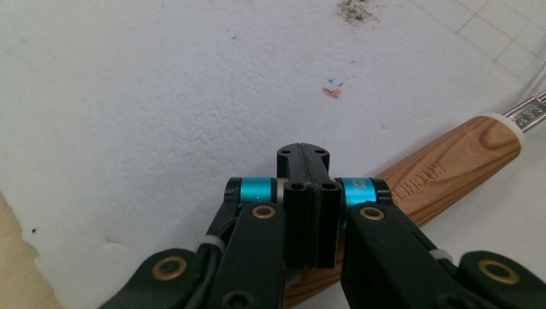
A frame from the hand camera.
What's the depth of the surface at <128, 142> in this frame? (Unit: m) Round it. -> 0.12 m
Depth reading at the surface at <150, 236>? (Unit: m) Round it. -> 0.11 m
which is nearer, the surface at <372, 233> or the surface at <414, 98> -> The surface at <372, 233>
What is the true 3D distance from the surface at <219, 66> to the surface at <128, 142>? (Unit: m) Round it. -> 0.05 m
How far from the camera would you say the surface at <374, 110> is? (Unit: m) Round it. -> 0.13 m
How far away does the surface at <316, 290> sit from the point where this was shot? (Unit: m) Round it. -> 0.09 m
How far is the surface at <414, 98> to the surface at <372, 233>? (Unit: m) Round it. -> 0.09 m
